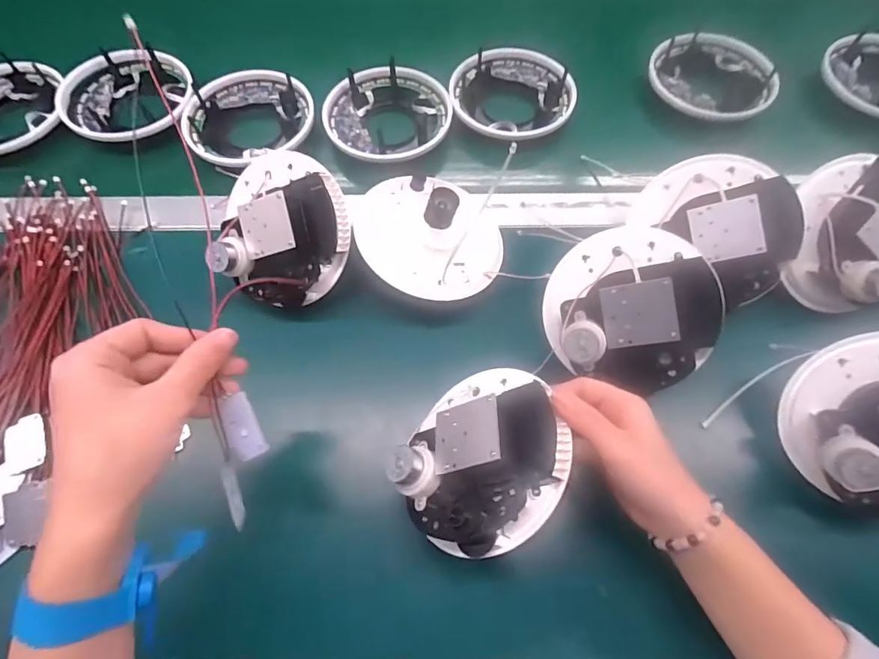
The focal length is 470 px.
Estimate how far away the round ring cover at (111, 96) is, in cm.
50.9
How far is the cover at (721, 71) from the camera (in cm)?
52.7
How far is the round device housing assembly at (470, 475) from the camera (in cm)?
30.2
